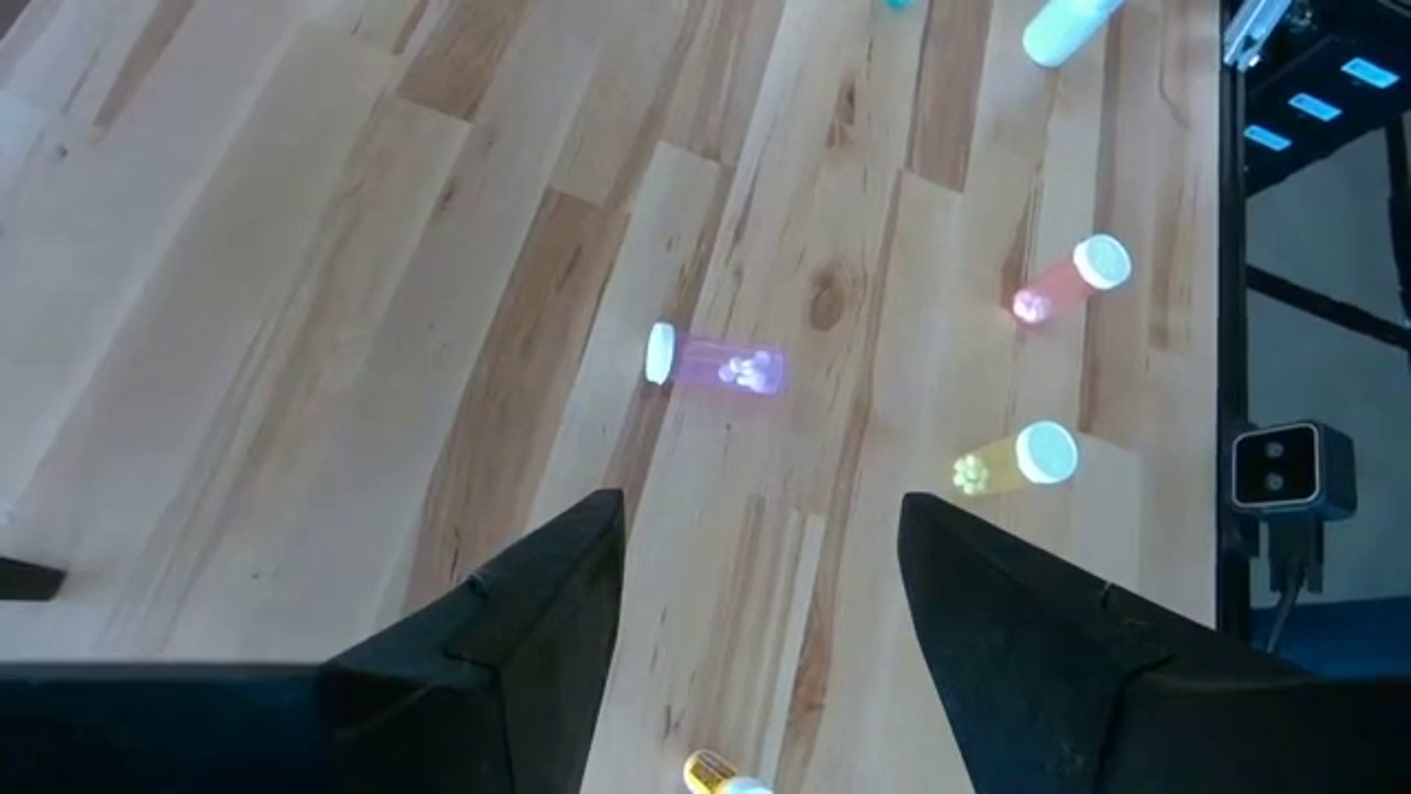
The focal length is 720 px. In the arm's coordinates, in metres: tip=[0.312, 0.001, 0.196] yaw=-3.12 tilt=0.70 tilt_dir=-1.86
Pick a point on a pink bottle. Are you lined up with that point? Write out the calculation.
Pink bottle: pixel (1094, 272)
Spot straight below the gripper: (613, 599)
Offset right in the picture ≈ 0.221 m
Offset up in the picture ≈ 0.152 m
Picture right, in the arm's axes = (cos(yaw), sin(yaw)) = (cos(-3.12), sin(-3.12)) = (-1.000, -0.022)
Picture up, in the arm's axes = (-sin(yaw), cos(yaw)) = (0.022, -1.000)
Move = offset right · picture right + offset up · picture up = 0.221 · (-1.000, -0.022) + 0.152 · (0.022, -1.000) = (-0.218, -0.157) m
Goal = tip + move = (0.312, 0.001) + (-0.218, -0.157) = (0.094, -0.156) m
Length of the move = √((-0.218)² + (-0.157)²) = 0.269 m
Lined up (within 0.02 m)? 0.269 ≥ 0.02, so no
